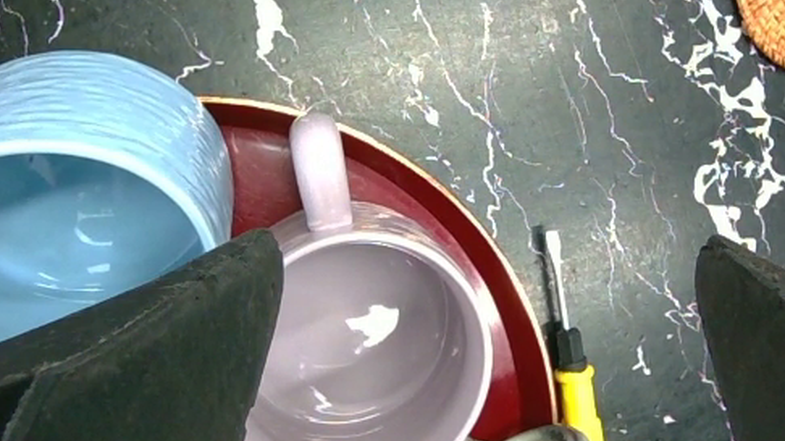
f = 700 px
Horizontally in the frame, is the hand to the right or left of the mauve cup at [375, 385]?
Answer: right
So, is the light blue cup at [60, 191] currently right of my fingers? Write 1 for yes and 0 for no.
Answer: 0
Does the gripper overshoot the mauve cup at [375, 385] with its fingertips when it advances 1 cm in its pointing direction? Write 1 for yes and 0 for no.
Answer: 0
